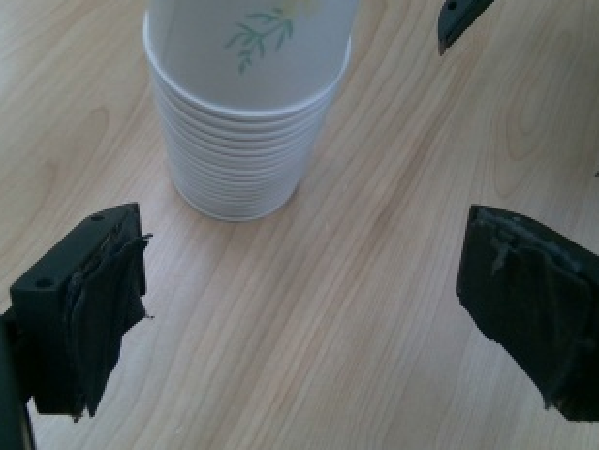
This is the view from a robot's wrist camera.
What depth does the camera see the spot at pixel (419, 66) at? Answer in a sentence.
The spot at pixel (419, 66) appears at a camera distance of 0.282 metres.

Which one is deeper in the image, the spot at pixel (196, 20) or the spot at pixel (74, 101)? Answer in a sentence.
Comparing how far the spot at pixel (74, 101) and the spot at pixel (196, 20) are from the camera, the farther is the spot at pixel (74, 101).

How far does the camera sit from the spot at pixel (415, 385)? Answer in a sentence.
The distance between the lens and the spot at pixel (415, 385) is 0.209 metres.

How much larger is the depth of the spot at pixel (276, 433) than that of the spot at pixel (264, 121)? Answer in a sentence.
Along the optical axis, the spot at pixel (276, 433) lies beyond the spot at pixel (264, 121) by 0.050 metres.

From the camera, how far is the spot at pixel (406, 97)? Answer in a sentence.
The camera is separated from the spot at pixel (406, 97) by 0.271 metres.

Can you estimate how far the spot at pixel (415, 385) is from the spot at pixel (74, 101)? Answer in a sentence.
The spot at pixel (74, 101) and the spot at pixel (415, 385) sit about 0.236 metres from each other.

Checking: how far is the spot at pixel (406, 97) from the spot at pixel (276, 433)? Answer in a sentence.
The straight-line distance between the spot at pixel (406, 97) and the spot at pixel (276, 433) is 0.207 metres.

